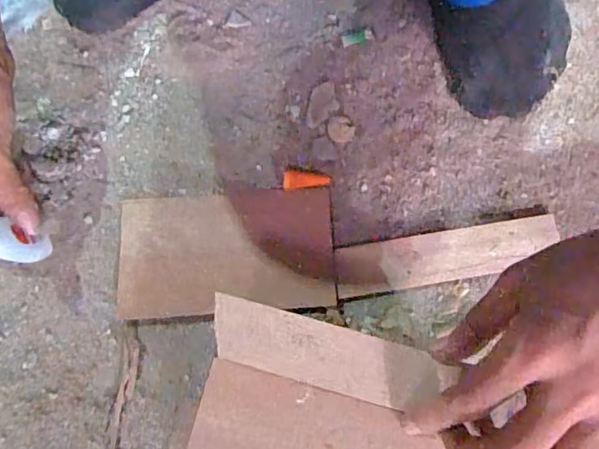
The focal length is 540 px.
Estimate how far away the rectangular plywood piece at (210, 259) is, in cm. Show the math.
Endpoints: (119, 260), (332, 244)
True span ~ 15.5 cm
Apparent span = sqrt((332 - 119)**2 + (260 - 244)**2) = 214 px
Depth = focal length * true span / apparent span = 540 * 15.5 / 214 = 39.1 cm
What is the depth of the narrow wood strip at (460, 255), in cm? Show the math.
Endpoints: (337, 274), (560, 237)
True span ~ 16.2 cm
Apparent span = sqrt((560 - 337)**2 + (274 - 237)**2) = 226 px
Depth = focal length * true span / apparent span = 540 * 16.2 / 226 = 38.7 cm
